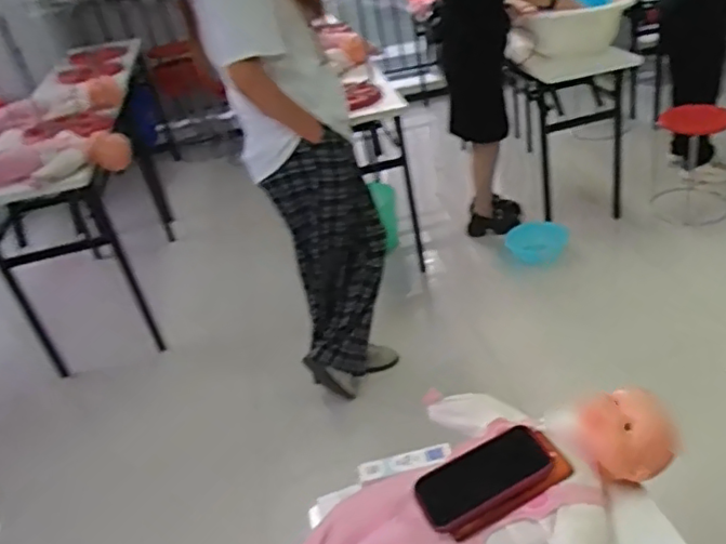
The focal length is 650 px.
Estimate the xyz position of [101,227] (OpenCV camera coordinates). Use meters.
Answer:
(-0.919, -0.159, 2.568)

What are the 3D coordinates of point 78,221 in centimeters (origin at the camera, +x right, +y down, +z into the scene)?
(-93.1, -17.0, 240.5)

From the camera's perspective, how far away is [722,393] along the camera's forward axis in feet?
7.613

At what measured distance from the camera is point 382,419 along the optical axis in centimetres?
217.6

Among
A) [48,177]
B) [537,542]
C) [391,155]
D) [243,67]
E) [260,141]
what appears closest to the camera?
[537,542]

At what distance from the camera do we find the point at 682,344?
7.587ft

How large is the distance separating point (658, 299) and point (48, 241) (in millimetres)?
2136

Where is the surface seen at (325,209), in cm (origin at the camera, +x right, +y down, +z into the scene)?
(-9.2, -16.8, 180.7)

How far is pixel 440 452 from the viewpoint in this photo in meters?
0.871

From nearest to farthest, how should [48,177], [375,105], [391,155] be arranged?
[48,177] → [375,105] → [391,155]

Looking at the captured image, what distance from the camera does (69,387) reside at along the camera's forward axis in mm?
2585

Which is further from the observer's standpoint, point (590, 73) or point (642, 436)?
point (590, 73)

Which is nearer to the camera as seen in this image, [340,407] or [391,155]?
[340,407]

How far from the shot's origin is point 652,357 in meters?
2.330

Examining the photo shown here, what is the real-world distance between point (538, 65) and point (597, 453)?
193.9cm

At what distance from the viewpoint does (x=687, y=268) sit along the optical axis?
7.337 feet

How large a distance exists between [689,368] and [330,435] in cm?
136.2

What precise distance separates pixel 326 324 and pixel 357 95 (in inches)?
33.20

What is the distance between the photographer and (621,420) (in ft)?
2.473

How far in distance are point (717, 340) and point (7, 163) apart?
2462mm

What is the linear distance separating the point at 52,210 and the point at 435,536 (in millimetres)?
2015

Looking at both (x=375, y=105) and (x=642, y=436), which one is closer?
(x=642, y=436)

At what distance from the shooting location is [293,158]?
173.2 cm
